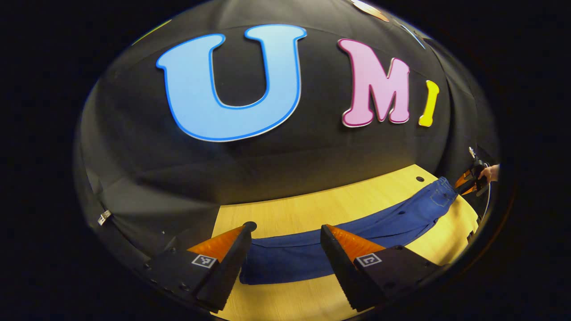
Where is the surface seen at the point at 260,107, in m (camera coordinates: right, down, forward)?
(-0.051, -0.133, 0.275)

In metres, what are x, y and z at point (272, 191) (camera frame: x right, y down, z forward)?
(-0.043, 0.115, 0.491)

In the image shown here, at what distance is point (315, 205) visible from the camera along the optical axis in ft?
1.694

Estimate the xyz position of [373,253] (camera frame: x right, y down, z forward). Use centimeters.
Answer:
(6.3, 7.2, 6.7)

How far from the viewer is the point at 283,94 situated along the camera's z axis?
26.7 cm

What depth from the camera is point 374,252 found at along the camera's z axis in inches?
2.63

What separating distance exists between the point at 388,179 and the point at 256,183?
0.631m

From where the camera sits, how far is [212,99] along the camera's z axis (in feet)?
0.777

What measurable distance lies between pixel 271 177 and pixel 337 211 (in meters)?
0.283

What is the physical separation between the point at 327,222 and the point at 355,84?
493 millimetres

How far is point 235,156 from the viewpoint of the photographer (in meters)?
0.353

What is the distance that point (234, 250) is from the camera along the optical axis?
90 mm

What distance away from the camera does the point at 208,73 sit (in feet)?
0.652

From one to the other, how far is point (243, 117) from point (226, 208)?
43.1 cm

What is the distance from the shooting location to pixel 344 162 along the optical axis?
0.452 m

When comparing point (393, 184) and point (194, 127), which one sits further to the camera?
point (393, 184)

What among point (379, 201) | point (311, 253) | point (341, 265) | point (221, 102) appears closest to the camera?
point (341, 265)

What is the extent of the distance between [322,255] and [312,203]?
23.8 cm

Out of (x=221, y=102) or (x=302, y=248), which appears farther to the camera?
(x=302, y=248)

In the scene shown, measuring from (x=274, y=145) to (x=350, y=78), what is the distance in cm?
28.1

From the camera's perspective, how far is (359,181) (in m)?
0.570

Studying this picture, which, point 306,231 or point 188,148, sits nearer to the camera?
point 188,148

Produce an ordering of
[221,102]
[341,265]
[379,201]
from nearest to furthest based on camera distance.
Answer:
[341,265] < [221,102] < [379,201]
